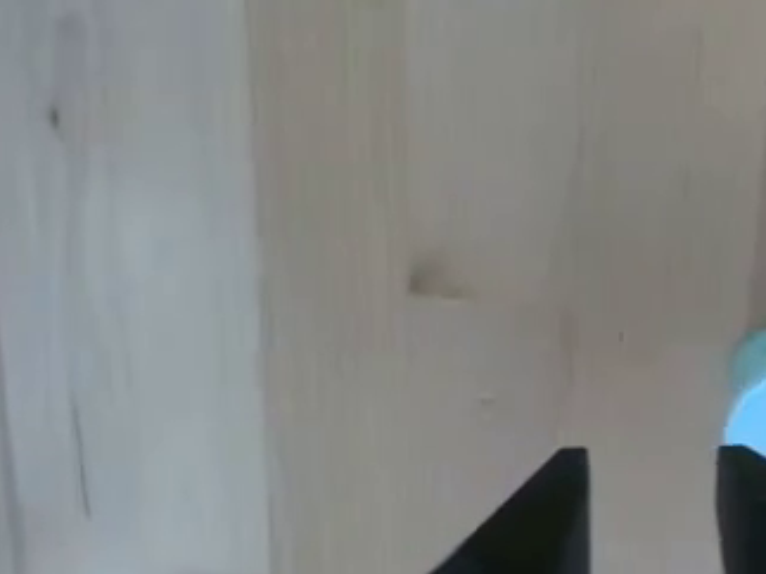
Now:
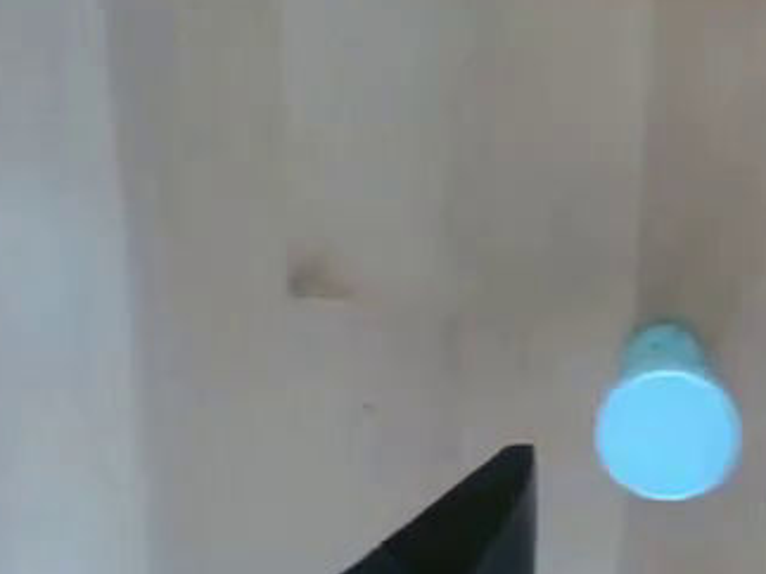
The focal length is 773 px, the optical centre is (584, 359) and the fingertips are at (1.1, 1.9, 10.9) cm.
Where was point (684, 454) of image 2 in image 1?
out of view
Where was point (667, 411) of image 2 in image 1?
out of view
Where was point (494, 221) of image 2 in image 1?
[608, 222]
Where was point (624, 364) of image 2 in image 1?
[737, 367]
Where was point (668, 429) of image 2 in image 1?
out of view
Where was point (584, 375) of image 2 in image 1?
[697, 377]
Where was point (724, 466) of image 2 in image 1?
out of view
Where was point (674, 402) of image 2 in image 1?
out of view
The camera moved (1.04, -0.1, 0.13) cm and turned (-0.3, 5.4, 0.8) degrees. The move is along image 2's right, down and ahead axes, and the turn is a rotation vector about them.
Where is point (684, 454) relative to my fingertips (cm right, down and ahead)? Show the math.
Same point in image 1: out of view, so can't triangulate
Estimated depth ≈ 14.7 cm
Right of the camera = (x − centre x) × depth / focal length = (684 − 584) × 14.7 / 773 = 1.9 cm
Down from the camera = (y − centre y) × depth / focal length = (454 − 359) × 14.7 / 773 = 1.8 cm
From the fingertips = (right, down, depth) − fingertips = (1.9, 1.8, 14.7) − (1.1, 1.9, 10.9) = (0.8, -0.1, 3.8) cm
Would the fingertips close on that exact spot? no
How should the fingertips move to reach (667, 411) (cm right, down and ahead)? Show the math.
Same point in image 1: out of view, so can't triangulate
Estimated depth ≈ 14.6 cm
Right of the camera = (x − centre x) × depth / focal length = (667 − 584) × 14.6 / 773 = 1.6 cm
Down from the camera = (y − centre y) × depth / focal length = (411 − 359) × 14.6 / 773 = 1.0 cm
From the fingertips = (right, down, depth) − fingertips = (1.6, 1.0, 14.6) − (1.1, 1.9, 10.9) = (0.5, -0.9, 3.7) cm
Would the fingertips close on that exact spot? no
